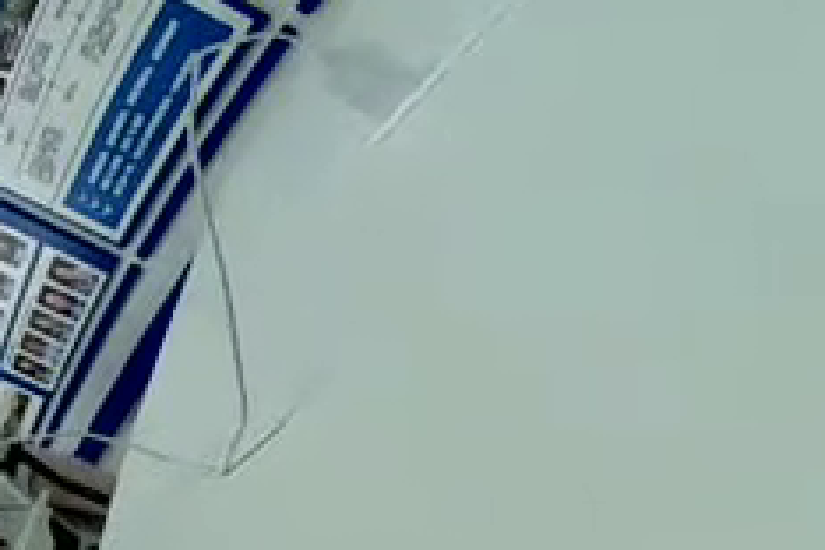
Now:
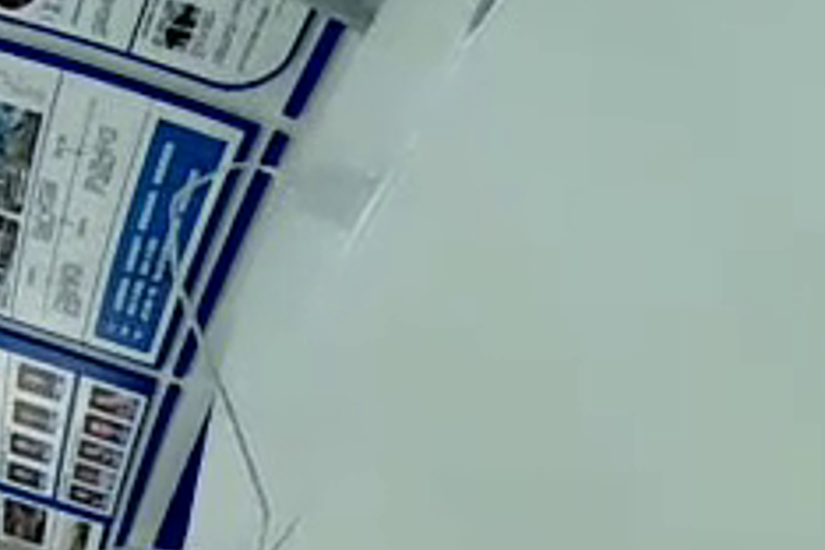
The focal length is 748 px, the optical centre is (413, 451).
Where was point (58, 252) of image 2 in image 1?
[41, 115]
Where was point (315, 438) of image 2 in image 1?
[310, 344]
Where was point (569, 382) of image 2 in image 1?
[680, 339]
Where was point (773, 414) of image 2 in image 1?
out of view
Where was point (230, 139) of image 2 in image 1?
[237, 25]
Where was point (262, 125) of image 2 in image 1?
[272, 16]
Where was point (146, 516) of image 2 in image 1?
[87, 395]
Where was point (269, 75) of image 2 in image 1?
out of view
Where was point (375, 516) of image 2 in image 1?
[386, 444]
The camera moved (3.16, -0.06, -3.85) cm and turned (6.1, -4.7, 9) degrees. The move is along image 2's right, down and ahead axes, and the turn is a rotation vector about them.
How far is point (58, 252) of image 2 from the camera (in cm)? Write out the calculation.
In image 1: (41, 115)
Lens distortion: too large to triangulate
Depth by eye ≈ 240.5 cm
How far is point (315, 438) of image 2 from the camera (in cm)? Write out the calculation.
In image 1: (310, 344)
Lens distortion: small
Without the rotation = (310, 344) rotated by (-6.1, 4.7, -9) degrees = (363, 437)
Disparity in x = 363 − 315 = 48 px
Pixels from centre = 363 − 413 = -50 px
Depth = (focal length × move right − pixels from centre × move ahead) ÷ disparity = (748 × 3.16 − (-50) × (-3.85)) ÷ 48 = (2363.68 − 192.5) ÷ 48 = 2171.18 ÷ 48 = 45.2 cm
